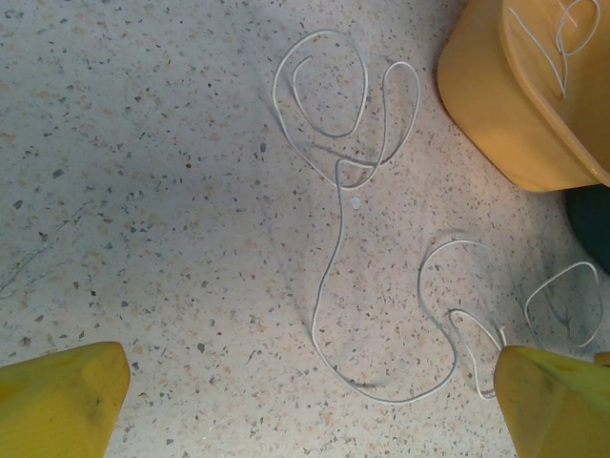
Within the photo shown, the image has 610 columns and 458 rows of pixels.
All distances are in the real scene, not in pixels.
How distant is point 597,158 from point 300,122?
0.240m

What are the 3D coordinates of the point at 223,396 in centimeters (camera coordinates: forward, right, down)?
(17.0, -3.7, 7.7)

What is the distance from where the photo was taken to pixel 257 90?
20.3cm

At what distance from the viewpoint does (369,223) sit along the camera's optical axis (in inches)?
8.78

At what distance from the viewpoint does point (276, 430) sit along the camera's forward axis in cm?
17.8

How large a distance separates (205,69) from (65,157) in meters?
0.081

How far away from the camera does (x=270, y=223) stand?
0.636 feet

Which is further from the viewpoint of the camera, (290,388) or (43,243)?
(290,388)

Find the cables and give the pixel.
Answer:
(340,222)

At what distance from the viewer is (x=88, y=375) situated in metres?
0.078

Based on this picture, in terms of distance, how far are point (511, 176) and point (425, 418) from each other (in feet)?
0.604

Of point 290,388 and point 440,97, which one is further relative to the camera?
point 440,97

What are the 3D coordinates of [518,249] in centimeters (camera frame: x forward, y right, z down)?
(28.4, 16.4, 1.6)

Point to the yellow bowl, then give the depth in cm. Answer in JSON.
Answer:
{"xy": [515, 106], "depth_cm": 22.3}

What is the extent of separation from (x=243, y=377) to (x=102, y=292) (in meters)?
0.074

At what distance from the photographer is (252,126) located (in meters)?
0.198

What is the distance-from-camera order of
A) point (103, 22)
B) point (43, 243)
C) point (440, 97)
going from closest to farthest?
point (43, 243)
point (103, 22)
point (440, 97)

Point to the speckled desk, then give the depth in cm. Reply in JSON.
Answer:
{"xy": [142, 143], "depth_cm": 17.1}

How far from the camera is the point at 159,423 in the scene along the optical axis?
15.6cm

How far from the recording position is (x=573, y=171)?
0.239 metres
